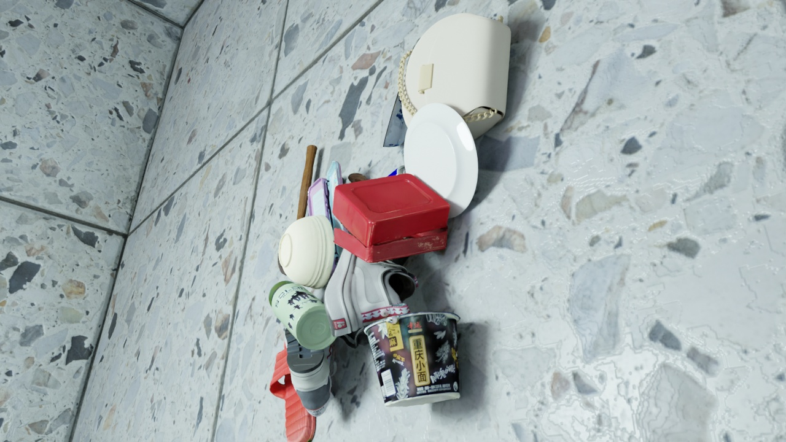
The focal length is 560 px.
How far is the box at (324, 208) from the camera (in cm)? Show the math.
Opposite edges: (336, 161), (333, 269)
Real span parallel to the image plane ~ 22.0 cm
Span in pixels = sqrt((336 - 333)**2 + (269 - 161)**2) = 108 px
Distance = focal length * real span / span in pixels = 560 * 22.0 / 108 = 114.1 cm
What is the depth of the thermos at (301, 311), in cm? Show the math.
Opposite edges: (275, 284), (331, 345)
Real span parallel to the image plane ~ 14.8 cm
Span in pixels = sqrt((331 - 275)**2 + (345 - 284)**2) = 83 px
Distance = focal length * real span / span in pixels = 560 * 14.8 / 83 = 99.9 cm
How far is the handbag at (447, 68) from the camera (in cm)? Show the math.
Opposite edges: (473, 14), (473, 138)
Real span parallel to the image plane ~ 21.2 cm
Span in pixels = 138 - 14 = 124 px
Distance = focal length * real span / span in pixels = 560 * 21.2 / 124 = 95.7 cm
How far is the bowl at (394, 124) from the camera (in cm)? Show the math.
Opposite edges: (397, 94), (384, 147)
Real span parallel to the image plane ~ 10.3 cm
Span in pixels = sqrt((397 - 384)**2 + (147 - 94)**2) = 55 px
Distance = focal length * real span / span in pixels = 560 * 10.3 / 55 = 104.9 cm
